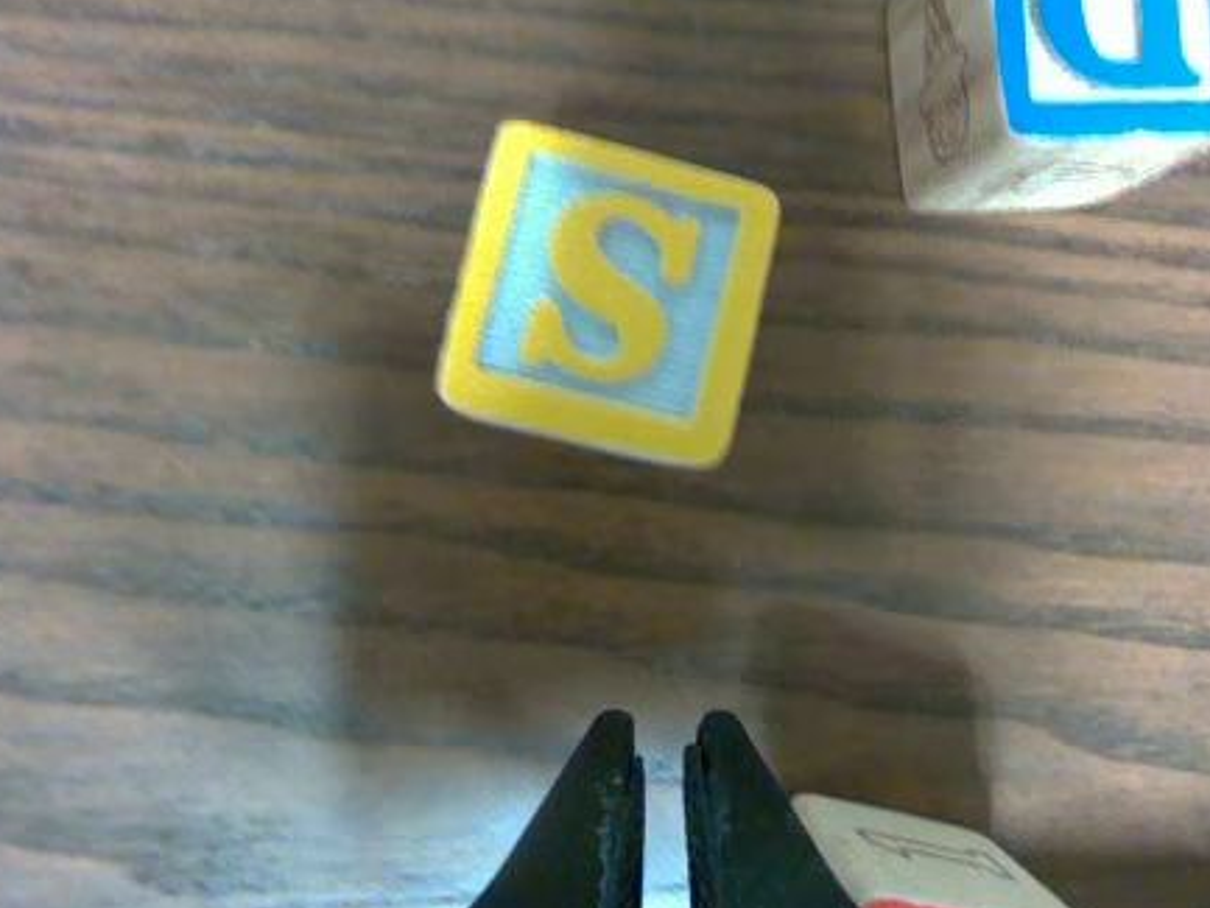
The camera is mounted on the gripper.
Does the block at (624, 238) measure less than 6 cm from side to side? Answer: yes
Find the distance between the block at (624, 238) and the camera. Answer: roughly 9 cm
